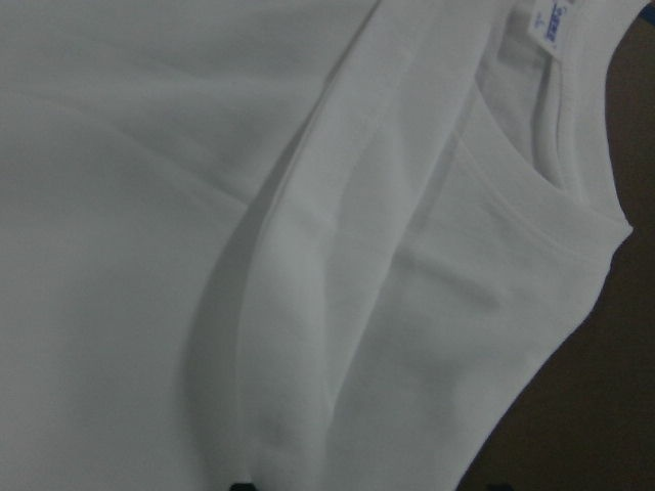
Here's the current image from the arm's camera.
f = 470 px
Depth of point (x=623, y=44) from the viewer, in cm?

Looks like 23.2 centimeters.

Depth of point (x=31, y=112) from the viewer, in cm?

Looks like 16.0 centimeters.

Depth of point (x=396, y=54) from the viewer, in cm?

Looks like 19.8 centimeters.

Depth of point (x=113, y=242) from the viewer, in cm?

Looks like 15.7 centimeters.

